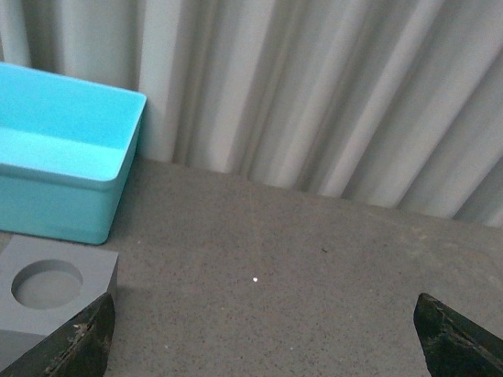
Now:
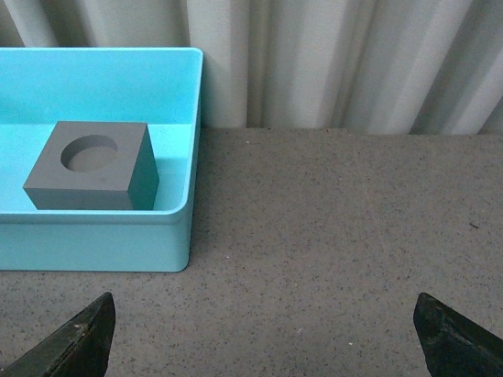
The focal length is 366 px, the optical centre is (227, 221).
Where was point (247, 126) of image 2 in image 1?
[173, 162]
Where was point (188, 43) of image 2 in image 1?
[136, 87]
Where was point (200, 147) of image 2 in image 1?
[131, 168]
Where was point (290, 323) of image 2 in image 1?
[179, 290]
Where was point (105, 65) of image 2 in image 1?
[67, 91]
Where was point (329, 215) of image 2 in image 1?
[222, 227]
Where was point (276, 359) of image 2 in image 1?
[163, 311]
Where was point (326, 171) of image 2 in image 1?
[226, 201]
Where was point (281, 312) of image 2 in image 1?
[174, 282]
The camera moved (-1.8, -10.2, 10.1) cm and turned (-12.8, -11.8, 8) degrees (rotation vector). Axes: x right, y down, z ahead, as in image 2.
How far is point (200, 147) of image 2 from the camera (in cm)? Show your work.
Same point in image 1: (131, 168)
Lens distortion: small
With the camera's turn undone = (131, 168) rotated by (12.8, 11.8, -8) degrees = (193, 93)
Shift in y = 93 − 147 = -54 px
Pixels from centre = 93 − 221 = -128 px
Depth = (focal length × move down − pixels from centre × move ahead) / shift = (366 × (-10.2) − (-128) × 10.1) / (-54) = (-3733.2 − (-1292.8)) / (-54) = -2440.4 / (-54) = 45.2 cm
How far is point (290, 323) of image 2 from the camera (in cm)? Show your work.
Same point in image 1: (179, 290)
Lens distortion: small
With the camera's turn undone = (179, 290) rotated by (12.8, 11.8, -8) degrees = (259, 208)
Shift in y = 208 − 323 = -115 px
Pixels from centre = 208 − 221 = -13 px
Depth = (focal length × move down − pixels from centre × move ahead) / shift = (366 × (-10.2) − (-13) × 10.1) / (-115) = (-3733.2 − (-131.3)) / (-115) = -3601.9 / (-115) = 31.3 cm
